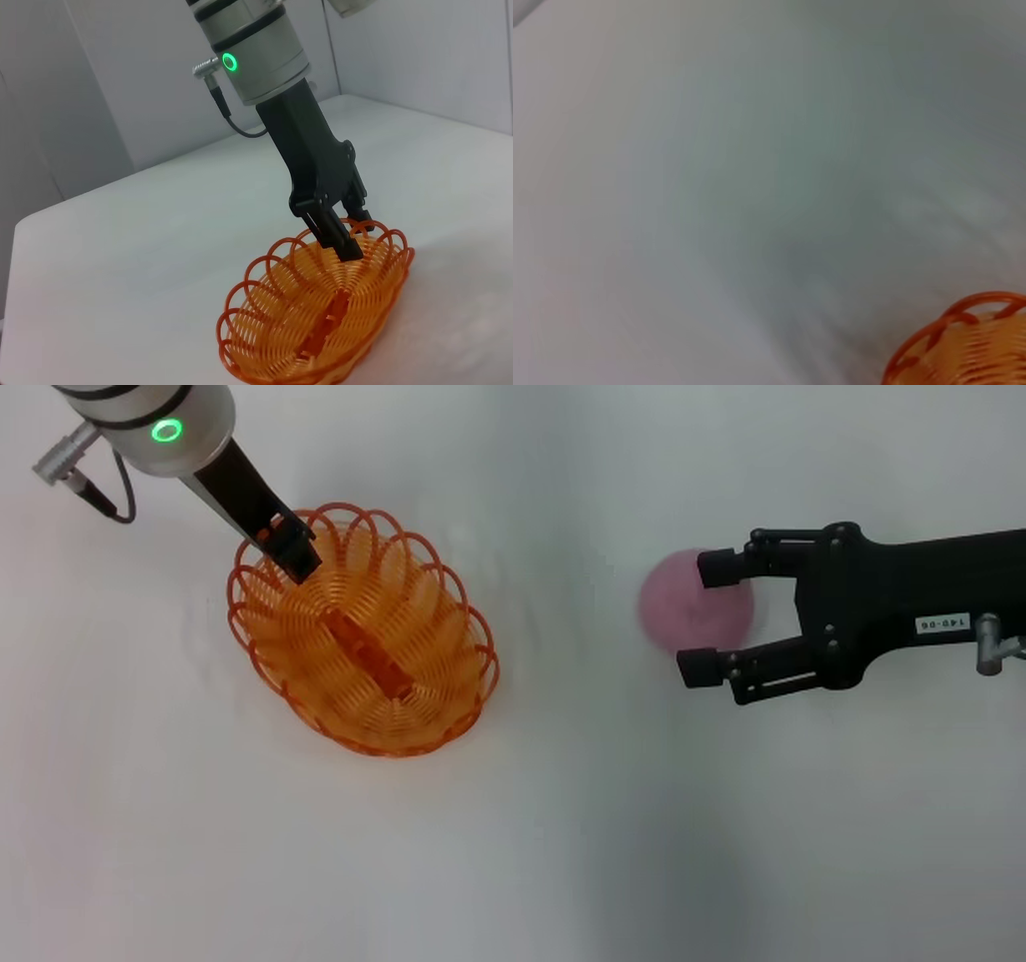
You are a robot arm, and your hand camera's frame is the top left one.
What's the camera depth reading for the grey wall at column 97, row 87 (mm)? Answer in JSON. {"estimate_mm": 821}
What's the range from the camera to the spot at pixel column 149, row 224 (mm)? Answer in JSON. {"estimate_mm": 658}
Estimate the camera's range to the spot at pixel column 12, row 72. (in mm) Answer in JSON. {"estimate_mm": 1013}
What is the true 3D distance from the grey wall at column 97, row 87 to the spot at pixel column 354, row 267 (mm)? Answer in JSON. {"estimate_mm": 567}
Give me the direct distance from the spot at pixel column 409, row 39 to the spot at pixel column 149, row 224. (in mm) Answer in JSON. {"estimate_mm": 432}
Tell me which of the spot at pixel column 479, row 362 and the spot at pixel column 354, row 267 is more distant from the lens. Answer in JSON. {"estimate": "spot at pixel column 354, row 267"}
